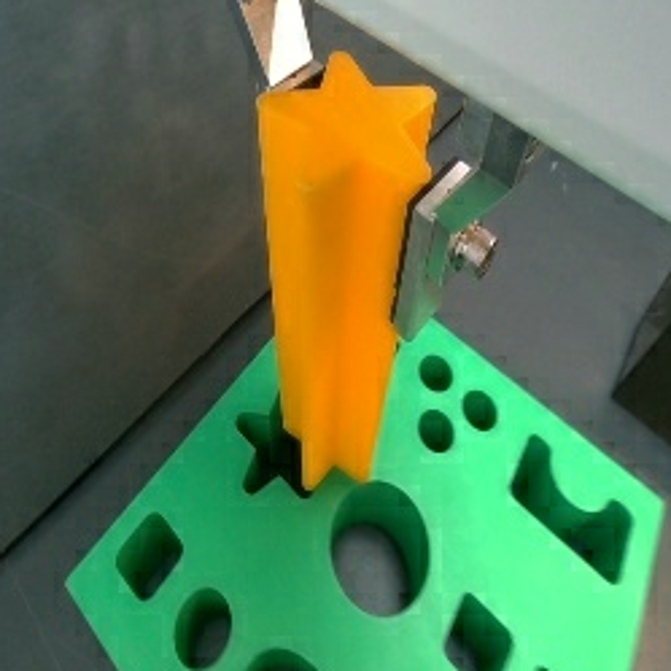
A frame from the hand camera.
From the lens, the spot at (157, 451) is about 29.4cm away.
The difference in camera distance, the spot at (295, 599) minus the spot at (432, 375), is -8.5cm.
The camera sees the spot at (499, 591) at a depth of 21.7cm.
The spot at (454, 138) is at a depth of 49.3cm.
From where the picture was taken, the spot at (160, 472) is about 23.4cm away.
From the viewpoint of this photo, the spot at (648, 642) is 25.6cm away.
